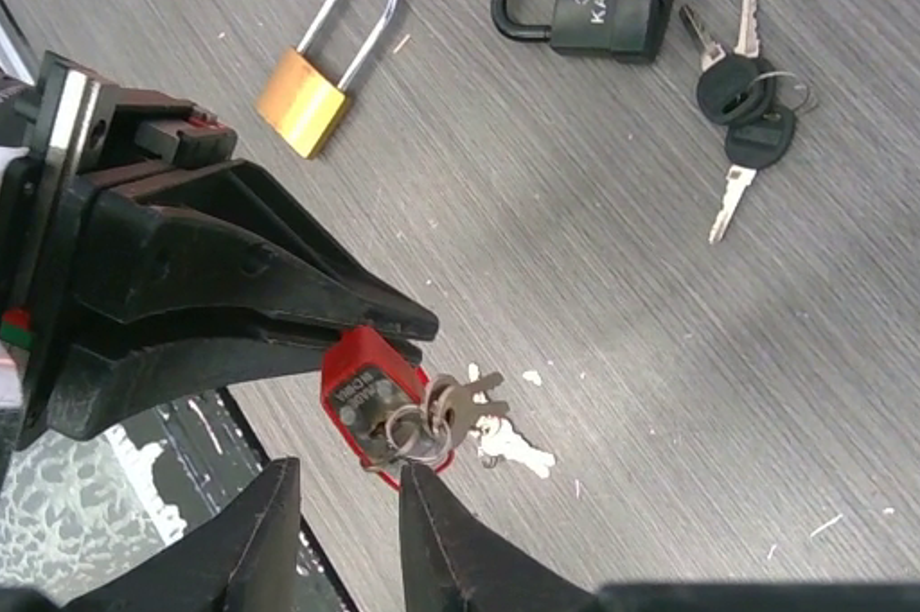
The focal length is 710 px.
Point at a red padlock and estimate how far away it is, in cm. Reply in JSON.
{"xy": [371, 381], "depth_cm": 15.8}
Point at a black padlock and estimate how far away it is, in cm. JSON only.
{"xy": [613, 0], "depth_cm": 31.9}
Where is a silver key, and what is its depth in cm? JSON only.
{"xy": [714, 51], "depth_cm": 31.7}
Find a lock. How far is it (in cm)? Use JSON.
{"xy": [302, 104], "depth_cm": 42.9}
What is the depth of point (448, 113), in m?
0.397
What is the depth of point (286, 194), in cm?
21.6
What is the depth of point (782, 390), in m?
0.325
